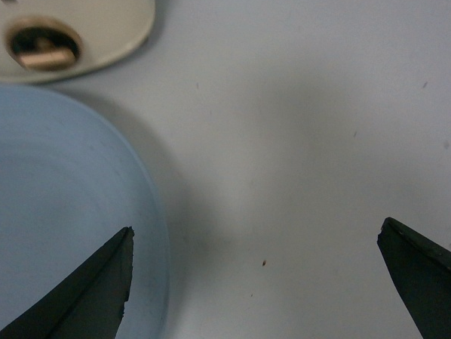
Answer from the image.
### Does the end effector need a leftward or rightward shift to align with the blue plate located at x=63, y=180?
Left

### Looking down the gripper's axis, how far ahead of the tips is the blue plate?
3.6 in

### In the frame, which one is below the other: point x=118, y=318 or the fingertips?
Point x=118, y=318

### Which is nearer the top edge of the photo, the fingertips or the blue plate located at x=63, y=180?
The blue plate located at x=63, y=180

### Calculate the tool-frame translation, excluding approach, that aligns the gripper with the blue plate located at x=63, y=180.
Left 4.5 in, down 1.7 in

